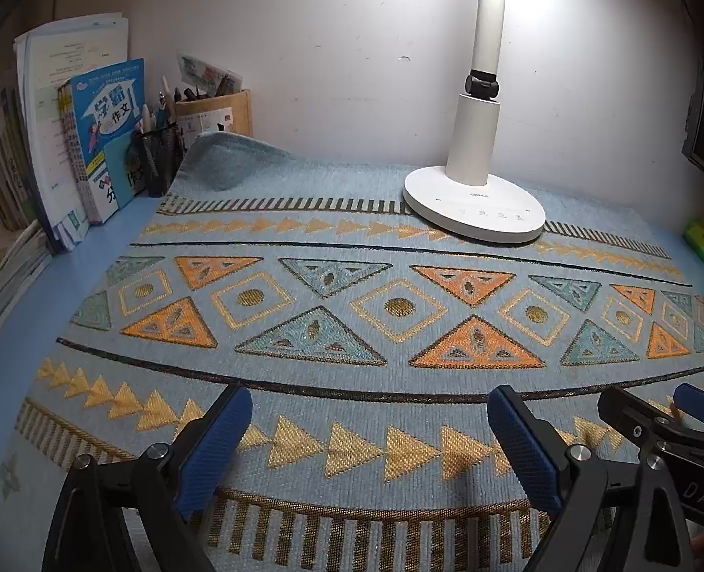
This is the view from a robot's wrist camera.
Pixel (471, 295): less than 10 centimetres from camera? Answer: no
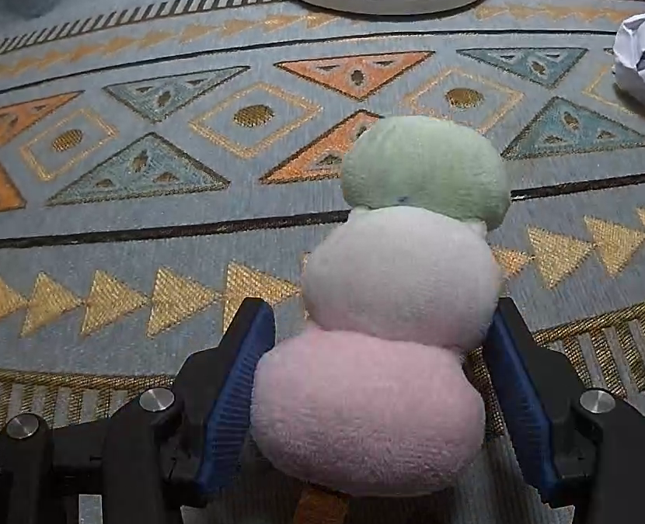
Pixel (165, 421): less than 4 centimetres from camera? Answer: no
